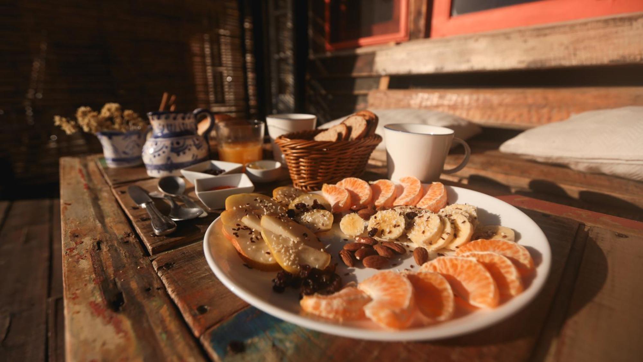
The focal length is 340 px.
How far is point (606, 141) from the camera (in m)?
0.568
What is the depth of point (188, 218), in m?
0.407
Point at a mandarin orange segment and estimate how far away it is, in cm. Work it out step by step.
Location: (466, 279)
Endpoints: (433, 259), (499, 300)
Apparent span = √((499 − 433)² + (300 − 259)²) = 78 px
Actual span ≈ 5.9 cm
Distance = focal length × actual span / apparent span = 340 × 5.9 / 78 = 25.7 cm
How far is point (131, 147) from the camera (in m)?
0.690
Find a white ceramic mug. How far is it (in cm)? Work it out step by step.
Location: (420, 151)
Endpoints: (386, 148), (470, 154)
Apparent span = √((470 − 386)² + (154 − 148)²) = 84 px
Actual span ≈ 11.6 cm
Distance = focal length × actual span / apparent span = 340 × 11.6 / 84 = 47.0 cm
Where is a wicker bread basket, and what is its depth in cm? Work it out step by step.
Location: (323, 158)
Endpoints: (286, 159), (369, 155)
Apparent span = √((369 − 286)² + (159 − 155)²) = 83 px
Actual span ≈ 11.9 cm
Distance = focal length × actual span / apparent span = 340 × 11.9 / 83 = 48.7 cm
